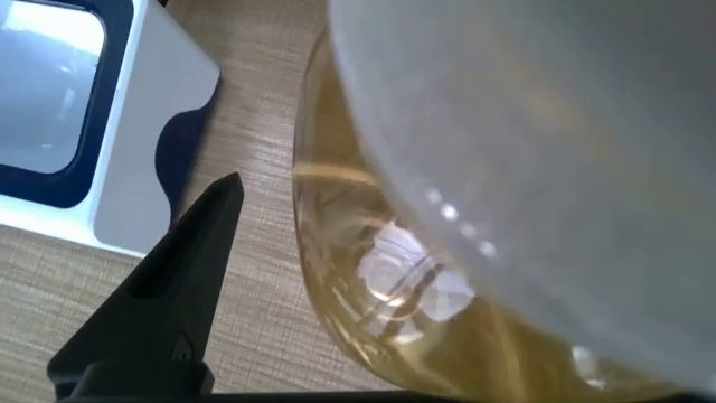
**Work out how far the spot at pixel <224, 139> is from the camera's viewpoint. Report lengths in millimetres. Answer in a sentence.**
The distance between the lens and the spot at pixel <224, 139> is 193 millimetres.

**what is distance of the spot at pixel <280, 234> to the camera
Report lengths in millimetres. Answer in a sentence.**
Looking through the camera, the spot at pixel <280, 234> is about 179 millimetres away.

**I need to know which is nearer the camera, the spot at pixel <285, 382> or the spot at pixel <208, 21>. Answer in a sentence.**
Out of the spot at pixel <285, 382> and the spot at pixel <208, 21>, closest to the camera is the spot at pixel <285, 382>.

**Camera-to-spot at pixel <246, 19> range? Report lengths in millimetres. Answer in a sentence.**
From where the picture was taken, the spot at pixel <246, 19> is about 211 millimetres away.

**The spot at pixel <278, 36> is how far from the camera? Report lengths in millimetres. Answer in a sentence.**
The distance from the camera to the spot at pixel <278, 36> is 206 millimetres.

